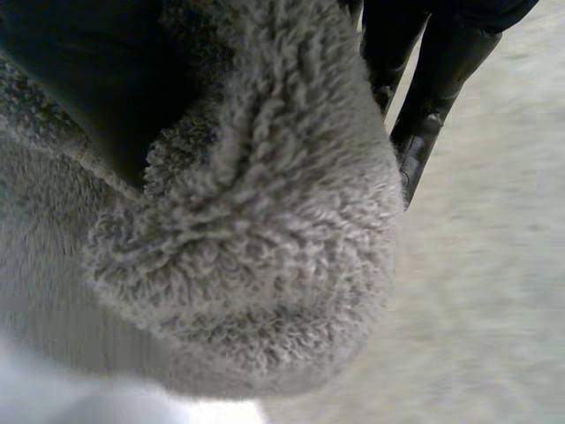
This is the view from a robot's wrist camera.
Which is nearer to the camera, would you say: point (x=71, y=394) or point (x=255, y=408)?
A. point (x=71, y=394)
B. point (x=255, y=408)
A.
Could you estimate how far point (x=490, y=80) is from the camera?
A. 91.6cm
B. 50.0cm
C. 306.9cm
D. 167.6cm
B.
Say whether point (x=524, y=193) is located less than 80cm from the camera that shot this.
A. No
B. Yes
B.
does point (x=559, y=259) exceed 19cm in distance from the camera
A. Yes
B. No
A.
